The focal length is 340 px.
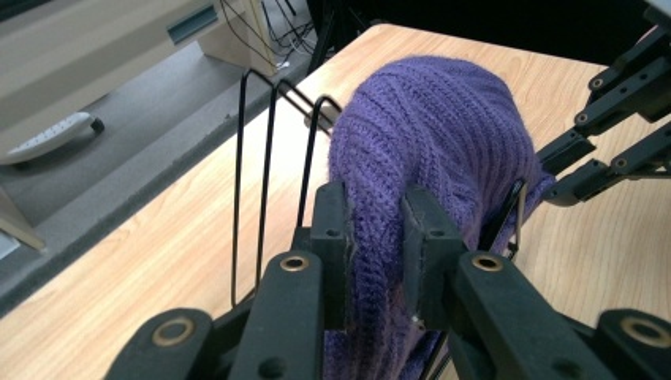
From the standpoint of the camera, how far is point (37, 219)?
4.057 ft

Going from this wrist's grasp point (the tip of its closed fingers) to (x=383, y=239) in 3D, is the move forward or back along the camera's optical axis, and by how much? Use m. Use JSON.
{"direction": "back", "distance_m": 0.022}

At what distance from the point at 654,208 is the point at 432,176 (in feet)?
0.996

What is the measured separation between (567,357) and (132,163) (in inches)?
61.30

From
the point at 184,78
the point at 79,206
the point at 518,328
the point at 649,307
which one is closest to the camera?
the point at 518,328

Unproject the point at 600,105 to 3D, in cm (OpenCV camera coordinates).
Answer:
(15.6, -5.0, 20.0)

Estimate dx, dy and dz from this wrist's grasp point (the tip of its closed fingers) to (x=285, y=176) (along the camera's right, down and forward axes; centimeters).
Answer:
(-6.6, -2.3, 27.2)

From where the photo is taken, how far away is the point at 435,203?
0.091 meters

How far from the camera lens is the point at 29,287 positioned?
1055 mm

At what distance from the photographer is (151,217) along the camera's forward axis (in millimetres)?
377

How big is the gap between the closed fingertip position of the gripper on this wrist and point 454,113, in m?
0.046

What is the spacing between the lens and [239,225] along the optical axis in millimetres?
350

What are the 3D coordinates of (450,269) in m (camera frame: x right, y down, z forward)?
(0.026, 0.018, 0.078)

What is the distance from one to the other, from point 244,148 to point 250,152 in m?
0.014

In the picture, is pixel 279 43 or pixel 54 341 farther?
pixel 279 43

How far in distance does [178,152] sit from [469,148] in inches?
55.42

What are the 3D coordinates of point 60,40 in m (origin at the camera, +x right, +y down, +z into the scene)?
(-0.787, -0.429, 0.975)

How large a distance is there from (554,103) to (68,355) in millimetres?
545

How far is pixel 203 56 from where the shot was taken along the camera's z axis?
182.6cm

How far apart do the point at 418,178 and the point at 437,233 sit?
0.113 feet

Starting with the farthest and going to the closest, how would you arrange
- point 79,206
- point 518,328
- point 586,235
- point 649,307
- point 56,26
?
point 79,206 → point 56,26 → point 586,235 → point 649,307 → point 518,328

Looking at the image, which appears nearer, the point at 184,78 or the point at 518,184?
the point at 518,184

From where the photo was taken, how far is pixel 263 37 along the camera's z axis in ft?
4.879

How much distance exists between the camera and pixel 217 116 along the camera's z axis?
1.461 metres

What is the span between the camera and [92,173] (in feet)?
4.437

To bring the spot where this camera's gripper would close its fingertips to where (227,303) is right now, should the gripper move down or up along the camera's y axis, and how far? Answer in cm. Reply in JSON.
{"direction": "down", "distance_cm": 9.1}

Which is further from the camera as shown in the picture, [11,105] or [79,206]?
[79,206]
